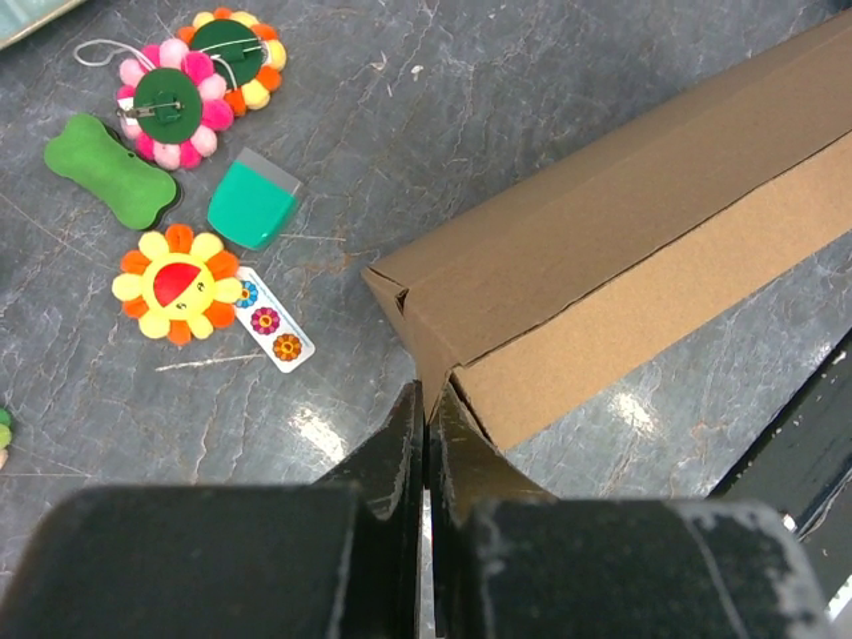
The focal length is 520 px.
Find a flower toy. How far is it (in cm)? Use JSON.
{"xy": [179, 286], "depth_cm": 30.4}
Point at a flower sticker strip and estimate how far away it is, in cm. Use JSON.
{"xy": [261, 313], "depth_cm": 32.8}
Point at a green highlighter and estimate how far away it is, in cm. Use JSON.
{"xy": [256, 199], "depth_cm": 31.0}
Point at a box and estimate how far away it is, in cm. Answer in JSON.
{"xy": [537, 298], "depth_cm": 14.7}
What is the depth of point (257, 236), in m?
0.31
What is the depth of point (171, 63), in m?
0.30
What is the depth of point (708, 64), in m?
0.37
